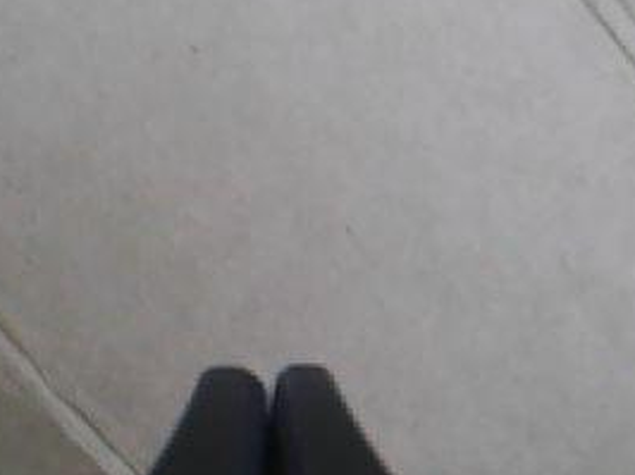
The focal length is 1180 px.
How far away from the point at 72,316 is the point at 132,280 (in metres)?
0.011

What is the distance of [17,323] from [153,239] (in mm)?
25

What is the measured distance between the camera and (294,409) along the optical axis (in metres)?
0.108

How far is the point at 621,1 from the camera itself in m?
0.176

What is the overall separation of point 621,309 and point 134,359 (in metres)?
0.077

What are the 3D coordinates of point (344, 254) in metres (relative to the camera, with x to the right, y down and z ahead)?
(0.004, 0.003, 0.183)

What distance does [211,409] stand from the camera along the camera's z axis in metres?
0.108

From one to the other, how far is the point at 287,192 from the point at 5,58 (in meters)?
0.047

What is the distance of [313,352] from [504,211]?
37 mm

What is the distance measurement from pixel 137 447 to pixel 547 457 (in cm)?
6.6

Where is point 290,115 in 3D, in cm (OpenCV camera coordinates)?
(-0.4, -1.8, 17.7)

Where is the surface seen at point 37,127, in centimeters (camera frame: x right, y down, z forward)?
(-4.2, -1.6, 17.5)

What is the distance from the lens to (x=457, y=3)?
0.174 metres

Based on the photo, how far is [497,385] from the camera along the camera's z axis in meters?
0.191

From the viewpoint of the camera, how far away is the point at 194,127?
17.6 cm

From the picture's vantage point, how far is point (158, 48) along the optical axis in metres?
0.173

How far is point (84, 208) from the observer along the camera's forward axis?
17.8 cm

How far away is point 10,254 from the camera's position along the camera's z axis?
17.9 centimetres
